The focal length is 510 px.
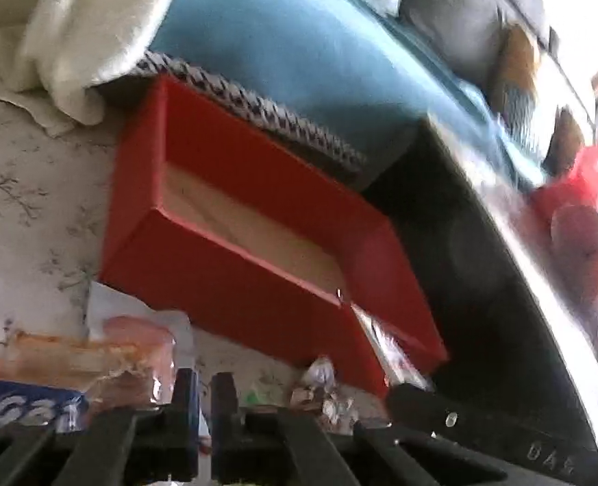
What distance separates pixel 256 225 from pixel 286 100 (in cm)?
12.1

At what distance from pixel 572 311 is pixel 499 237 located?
0.717 feet

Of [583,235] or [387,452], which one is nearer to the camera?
[387,452]

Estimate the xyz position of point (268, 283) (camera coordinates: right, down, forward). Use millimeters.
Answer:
(-19, 25, 320)

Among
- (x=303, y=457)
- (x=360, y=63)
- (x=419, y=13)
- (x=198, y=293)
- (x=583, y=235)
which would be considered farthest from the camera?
(x=419, y=13)

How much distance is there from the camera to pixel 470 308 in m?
0.506

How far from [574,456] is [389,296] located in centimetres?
33.8

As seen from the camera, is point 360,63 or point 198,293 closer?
point 198,293

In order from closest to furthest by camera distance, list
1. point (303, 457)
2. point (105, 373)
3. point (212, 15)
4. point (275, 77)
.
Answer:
1. point (303, 457)
2. point (105, 373)
3. point (212, 15)
4. point (275, 77)

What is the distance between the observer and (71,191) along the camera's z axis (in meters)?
0.327

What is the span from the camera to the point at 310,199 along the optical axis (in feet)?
1.678

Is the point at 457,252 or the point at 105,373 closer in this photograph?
the point at 105,373

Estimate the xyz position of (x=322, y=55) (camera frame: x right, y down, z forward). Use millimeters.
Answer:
(27, -177, 463)

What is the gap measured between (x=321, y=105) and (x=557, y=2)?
194.9 cm

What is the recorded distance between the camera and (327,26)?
1.551ft

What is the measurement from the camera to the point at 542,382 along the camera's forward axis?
432 millimetres

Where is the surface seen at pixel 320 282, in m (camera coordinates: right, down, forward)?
(0.022, 0.039, 0.501)

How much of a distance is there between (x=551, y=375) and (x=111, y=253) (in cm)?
39.4

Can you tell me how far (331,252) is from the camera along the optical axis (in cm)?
55.8

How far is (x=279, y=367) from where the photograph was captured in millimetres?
369

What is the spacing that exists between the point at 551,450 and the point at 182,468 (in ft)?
0.490

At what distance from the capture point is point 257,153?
46.4 cm

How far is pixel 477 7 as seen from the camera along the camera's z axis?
1.320 meters
